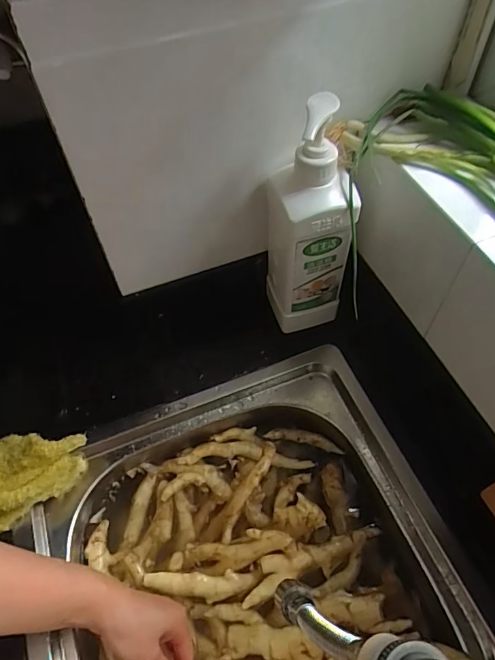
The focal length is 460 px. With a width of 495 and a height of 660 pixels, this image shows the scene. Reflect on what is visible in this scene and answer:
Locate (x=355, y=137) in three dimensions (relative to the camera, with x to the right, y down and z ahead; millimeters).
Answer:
(110, -196, 464)

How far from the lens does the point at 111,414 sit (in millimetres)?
552

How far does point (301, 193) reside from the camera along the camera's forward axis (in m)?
0.44

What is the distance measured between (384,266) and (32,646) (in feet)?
1.74

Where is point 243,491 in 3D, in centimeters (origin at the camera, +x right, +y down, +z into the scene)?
(-0.4, 18.2, 51.5)

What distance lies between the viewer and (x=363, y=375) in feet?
2.21

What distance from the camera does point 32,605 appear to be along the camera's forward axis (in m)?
0.36

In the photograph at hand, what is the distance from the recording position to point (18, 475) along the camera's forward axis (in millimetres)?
463

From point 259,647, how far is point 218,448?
0.21m

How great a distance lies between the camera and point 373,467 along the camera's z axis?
0.53 meters

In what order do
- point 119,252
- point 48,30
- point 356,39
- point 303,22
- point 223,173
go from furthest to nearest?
point 119,252 → point 223,173 → point 356,39 → point 303,22 → point 48,30

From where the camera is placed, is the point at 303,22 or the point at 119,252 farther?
the point at 119,252

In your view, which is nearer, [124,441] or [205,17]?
[205,17]

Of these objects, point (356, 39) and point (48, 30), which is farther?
point (356, 39)

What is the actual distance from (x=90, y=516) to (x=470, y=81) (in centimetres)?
61.9

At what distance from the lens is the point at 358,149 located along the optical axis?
446mm

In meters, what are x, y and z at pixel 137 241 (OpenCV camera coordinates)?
(-0.144, -0.116, 0.601)

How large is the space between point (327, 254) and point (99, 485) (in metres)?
0.37

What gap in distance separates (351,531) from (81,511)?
305 millimetres

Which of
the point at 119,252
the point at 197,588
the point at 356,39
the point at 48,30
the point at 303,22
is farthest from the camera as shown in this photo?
the point at 119,252

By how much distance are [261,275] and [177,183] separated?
0.15 metres

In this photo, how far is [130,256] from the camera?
2.022 ft

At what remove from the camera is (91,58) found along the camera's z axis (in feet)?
1.16
